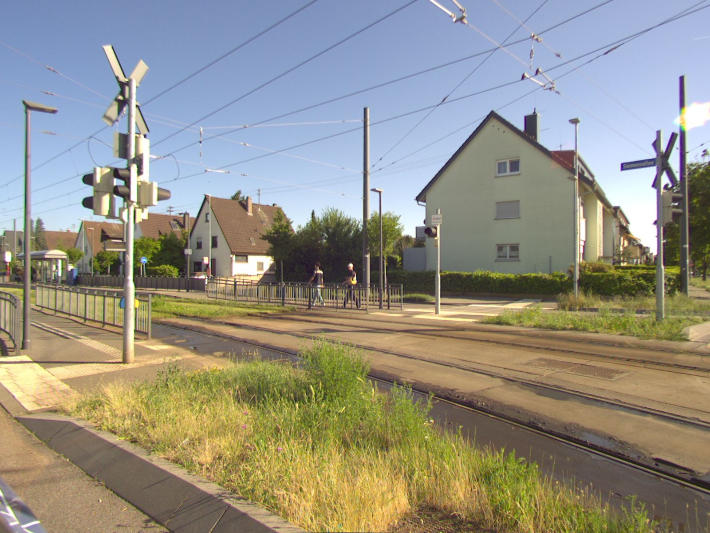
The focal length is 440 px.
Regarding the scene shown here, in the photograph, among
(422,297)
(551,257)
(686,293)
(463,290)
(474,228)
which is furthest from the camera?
(474,228)

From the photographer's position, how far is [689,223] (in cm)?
4096

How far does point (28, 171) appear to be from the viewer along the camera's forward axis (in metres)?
8.23

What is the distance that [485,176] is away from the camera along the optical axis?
30280 mm

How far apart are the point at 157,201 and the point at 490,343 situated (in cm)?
671

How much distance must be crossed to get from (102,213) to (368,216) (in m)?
19.4

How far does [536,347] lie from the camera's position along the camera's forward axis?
859 centimetres

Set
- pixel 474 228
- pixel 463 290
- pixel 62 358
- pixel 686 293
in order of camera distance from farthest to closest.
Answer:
pixel 474 228
pixel 463 290
pixel 686 293
pixel 62 358

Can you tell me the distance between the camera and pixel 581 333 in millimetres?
10190

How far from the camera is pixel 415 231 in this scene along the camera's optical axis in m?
33.6

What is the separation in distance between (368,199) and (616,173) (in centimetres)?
1570

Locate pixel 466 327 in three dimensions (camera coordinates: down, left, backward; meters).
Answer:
(1.55, -2.93, -11.67)

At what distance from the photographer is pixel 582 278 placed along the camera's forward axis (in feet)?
71.7

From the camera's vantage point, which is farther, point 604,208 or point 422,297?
point 604,208

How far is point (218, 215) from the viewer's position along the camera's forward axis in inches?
1972

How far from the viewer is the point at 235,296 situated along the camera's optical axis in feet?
64.0

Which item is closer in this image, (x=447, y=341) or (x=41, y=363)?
(x=41, y=363)

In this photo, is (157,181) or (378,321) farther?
(378,321)

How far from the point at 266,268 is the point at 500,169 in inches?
1195

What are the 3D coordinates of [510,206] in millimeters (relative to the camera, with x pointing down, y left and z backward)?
(-3841, -10242, -29407)

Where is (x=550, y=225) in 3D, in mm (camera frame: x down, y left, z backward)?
(-2474, -12249, -27910)

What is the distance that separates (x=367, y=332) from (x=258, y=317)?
5.10 meters

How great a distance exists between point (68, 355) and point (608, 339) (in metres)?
10.4
